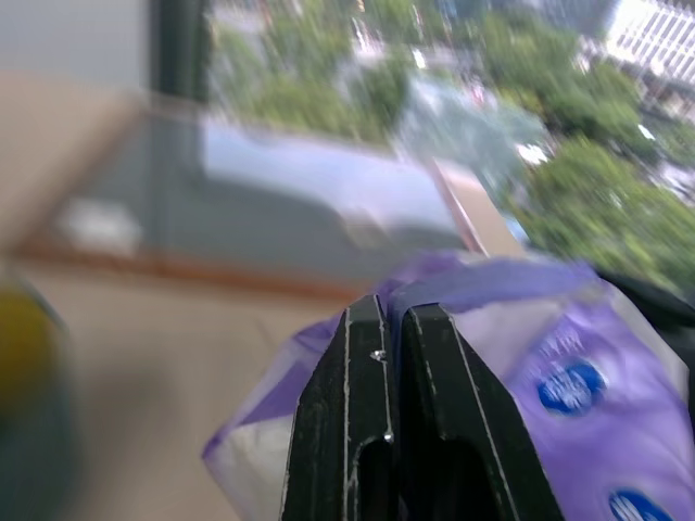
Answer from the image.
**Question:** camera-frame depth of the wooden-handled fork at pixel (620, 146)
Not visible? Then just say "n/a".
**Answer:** n/a

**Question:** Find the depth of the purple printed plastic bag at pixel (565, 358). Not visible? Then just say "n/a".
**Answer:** 11.5 cm

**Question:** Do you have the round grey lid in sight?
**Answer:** No

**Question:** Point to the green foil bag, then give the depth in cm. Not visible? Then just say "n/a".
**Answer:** n/a

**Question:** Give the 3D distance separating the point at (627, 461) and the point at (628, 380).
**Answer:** 2.1 cm

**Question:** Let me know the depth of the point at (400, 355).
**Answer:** 8.0 cm

